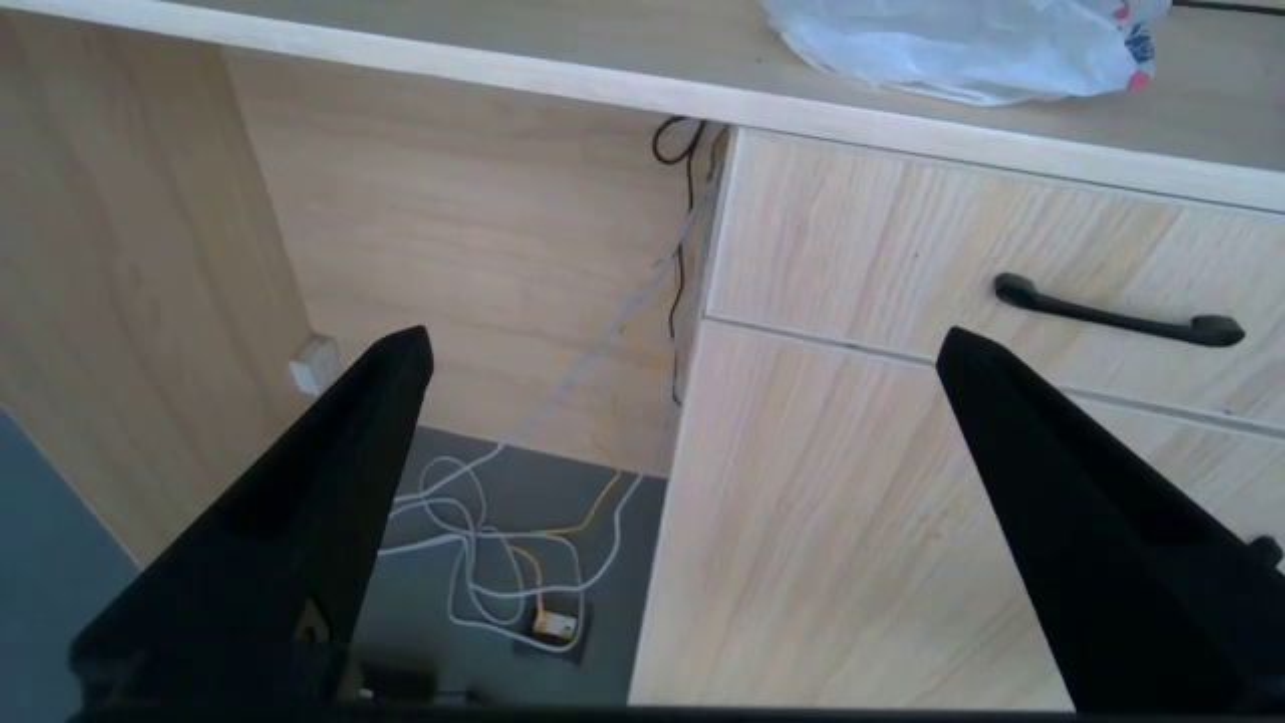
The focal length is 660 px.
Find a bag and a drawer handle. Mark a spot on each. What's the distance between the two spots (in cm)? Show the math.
Bag: pixel (970, 51), depth ≈ 33.3 cm
Drawer handle: pixel (1211, 330), depth ≈ 36.1 cm
Offset in the image plane ≈ 20.2 cm
Depth offset = 36.1 - 33.3 = 2.8 cm
Straight-line distance = √(offset in the image plane² + depth offset²) = √(20.2² + 2.8²) = 20.4 cm
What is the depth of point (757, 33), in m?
0.406
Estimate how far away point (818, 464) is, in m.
0.507
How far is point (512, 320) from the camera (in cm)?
112.7
